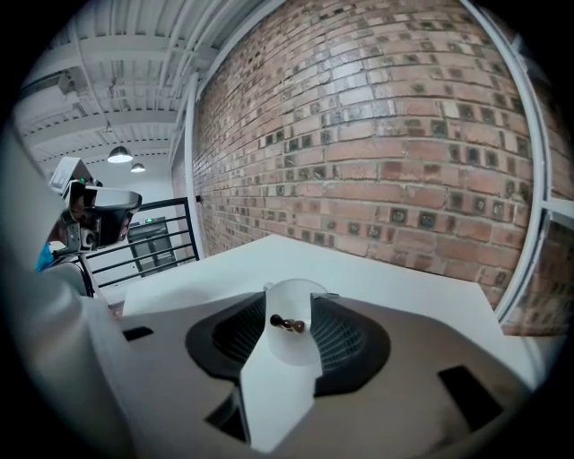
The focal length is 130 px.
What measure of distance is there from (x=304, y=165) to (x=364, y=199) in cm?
25.2

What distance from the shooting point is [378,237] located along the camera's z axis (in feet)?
1.19

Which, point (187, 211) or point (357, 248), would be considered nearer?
point (357, 248)

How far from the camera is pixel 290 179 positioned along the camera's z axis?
54.3 centimetres

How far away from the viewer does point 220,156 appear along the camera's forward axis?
95.4cm

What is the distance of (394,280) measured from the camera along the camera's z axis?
11.06 inches

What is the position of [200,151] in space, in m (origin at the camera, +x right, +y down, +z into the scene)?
(-1.016, -0.893, 1.313)

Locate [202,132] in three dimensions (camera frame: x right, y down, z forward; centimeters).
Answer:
(-96.7, -108.4, 121.2)

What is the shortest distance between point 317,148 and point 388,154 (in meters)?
0.24

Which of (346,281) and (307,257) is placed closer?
(346,281)

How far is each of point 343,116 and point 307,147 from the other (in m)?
0.17

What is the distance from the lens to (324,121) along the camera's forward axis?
1.272ft

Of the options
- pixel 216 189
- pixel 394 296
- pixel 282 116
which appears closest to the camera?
pixel 394 296

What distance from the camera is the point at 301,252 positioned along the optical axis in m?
0.48

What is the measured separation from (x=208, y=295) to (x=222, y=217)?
0.96 m

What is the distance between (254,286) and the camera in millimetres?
308

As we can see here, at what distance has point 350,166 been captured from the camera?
37.6cm
